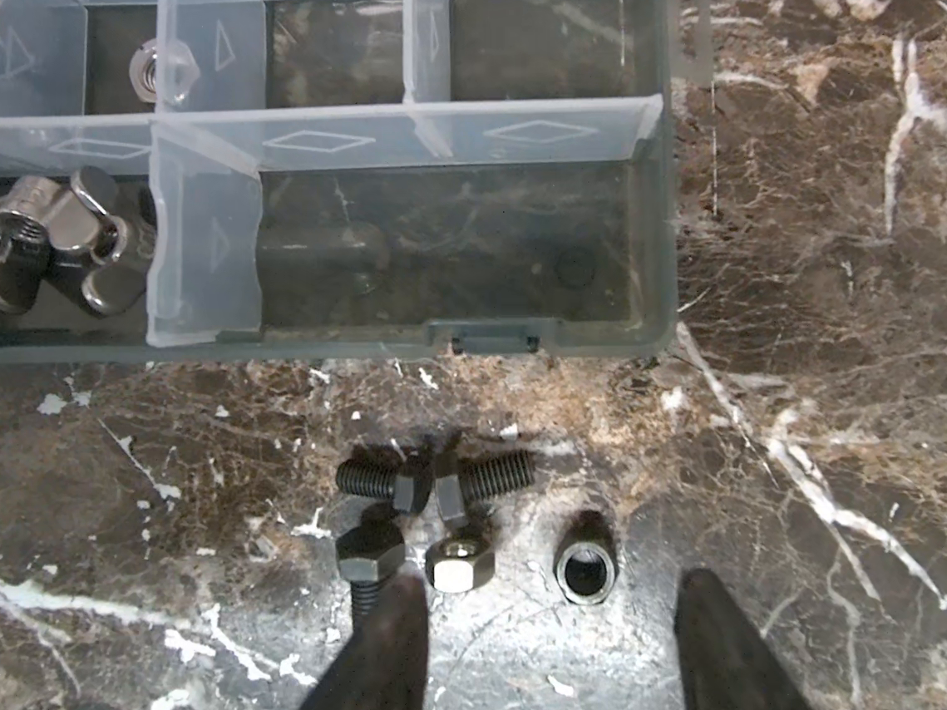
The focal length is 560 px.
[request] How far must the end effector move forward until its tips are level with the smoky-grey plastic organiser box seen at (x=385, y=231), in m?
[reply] The smoky-grey plastic organiser box seen at (x=385, y=231) is 0.138 m ahead.
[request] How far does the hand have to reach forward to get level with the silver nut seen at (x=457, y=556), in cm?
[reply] That'd be 6.7 cm.
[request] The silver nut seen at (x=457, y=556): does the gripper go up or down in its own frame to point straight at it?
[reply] For pointing at the silver nut seen at (x=457, y=556), the required vertical shift in the gripper's own frame is down.
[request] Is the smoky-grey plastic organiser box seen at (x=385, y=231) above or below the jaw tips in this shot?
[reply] In the shot, the smoky-grey plastic organiser box seen at (x=385, y=231) is above the jaw tips.
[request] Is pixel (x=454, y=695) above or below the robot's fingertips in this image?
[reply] In the image, pixel (x=454, y=695) is below the robot's fingertips.
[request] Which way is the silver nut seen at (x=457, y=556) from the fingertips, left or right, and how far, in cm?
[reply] Around 3.3 cm to the left.
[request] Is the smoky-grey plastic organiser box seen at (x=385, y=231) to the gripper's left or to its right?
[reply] Confirmed: left.
